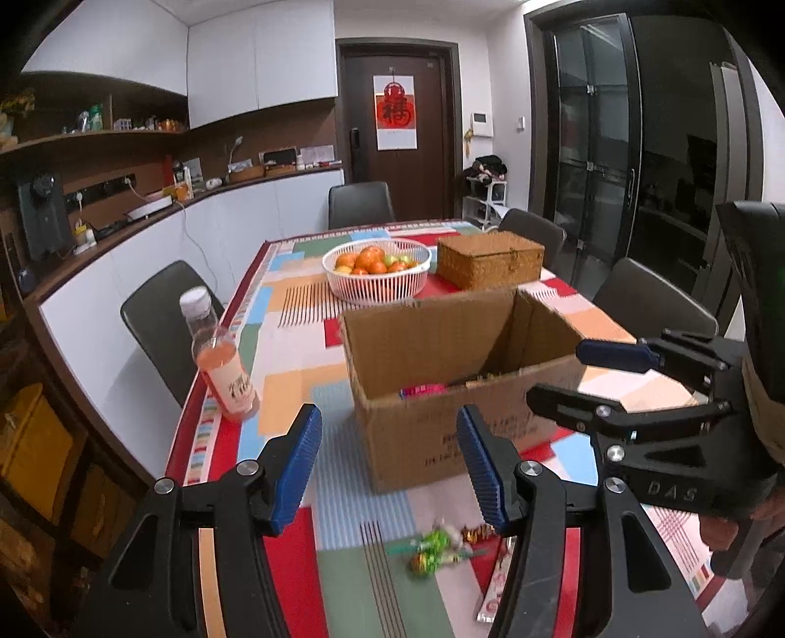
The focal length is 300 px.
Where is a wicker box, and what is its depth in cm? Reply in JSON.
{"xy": [494, 260], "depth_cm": 63.2}
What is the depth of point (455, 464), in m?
0.29
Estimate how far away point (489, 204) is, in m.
2.03
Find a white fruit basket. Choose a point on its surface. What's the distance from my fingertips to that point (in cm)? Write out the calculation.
Where the fingertips would meet: pixel (388, 412), depth ≈ 13.1 cm
White fruit basket: pixel (393, 286), depth ≈ 61.3 cm
Ahead = object depth − fingertip depth = 61.3 − 13.1 = 48.2 cm
Right of the fingertips ≈ 1.1 cm
Down from the fingertips ≈ -13.1 cm
Straight-line distance = √(ahead² + right² + down²) = √(48.2² + 1.1² + (-13.1)²) = 50.0 cm
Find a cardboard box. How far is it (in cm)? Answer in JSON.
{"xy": [461, 335], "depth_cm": 37.8}
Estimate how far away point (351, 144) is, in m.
2.03
